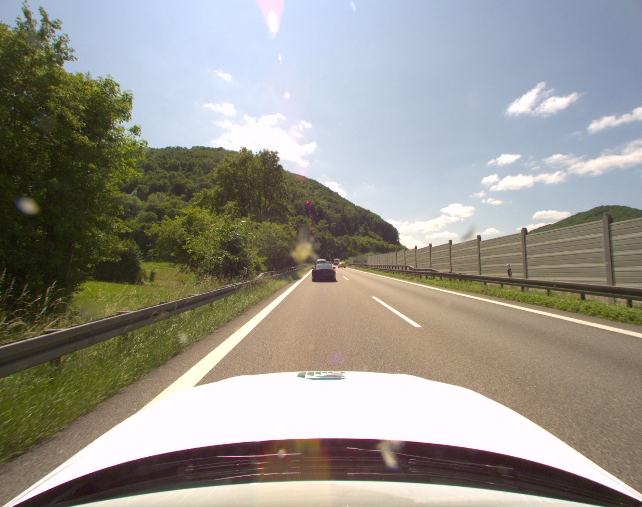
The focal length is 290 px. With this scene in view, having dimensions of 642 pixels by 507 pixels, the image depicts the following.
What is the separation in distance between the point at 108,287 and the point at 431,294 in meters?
43.5

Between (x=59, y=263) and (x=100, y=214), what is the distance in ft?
7.16

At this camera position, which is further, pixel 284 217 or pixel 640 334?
pixel 284 217

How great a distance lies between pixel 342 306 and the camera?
10.0m

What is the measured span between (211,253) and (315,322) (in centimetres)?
1174

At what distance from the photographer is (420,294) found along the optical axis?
43.4 feet

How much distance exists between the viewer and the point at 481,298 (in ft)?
37.9

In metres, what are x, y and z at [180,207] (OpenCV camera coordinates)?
(-9.59, -3.08, 20.04)

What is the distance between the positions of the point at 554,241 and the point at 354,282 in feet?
38.9

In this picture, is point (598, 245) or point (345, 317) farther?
point (598, 245)

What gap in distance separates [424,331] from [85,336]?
581 cm

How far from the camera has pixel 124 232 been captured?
1321 centimetres

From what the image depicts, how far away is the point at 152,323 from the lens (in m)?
5.24

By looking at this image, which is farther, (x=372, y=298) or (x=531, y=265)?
(x=531, y=265)

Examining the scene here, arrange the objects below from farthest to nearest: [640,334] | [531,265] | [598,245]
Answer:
1. [531,265]
2. [598,245]
3. [640,334]

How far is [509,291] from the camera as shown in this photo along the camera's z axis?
37.8 feet

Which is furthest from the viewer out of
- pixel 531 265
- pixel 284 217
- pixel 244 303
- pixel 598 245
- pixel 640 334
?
pixel 284 217

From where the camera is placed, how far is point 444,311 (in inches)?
341

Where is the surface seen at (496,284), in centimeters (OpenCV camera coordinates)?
(817, 143, 1379)

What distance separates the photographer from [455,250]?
69.3 ft

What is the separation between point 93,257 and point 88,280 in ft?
3.73

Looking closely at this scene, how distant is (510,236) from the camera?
590 inches

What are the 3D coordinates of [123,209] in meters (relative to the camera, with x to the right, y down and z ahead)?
(-7.45, -1.62, 11.06)
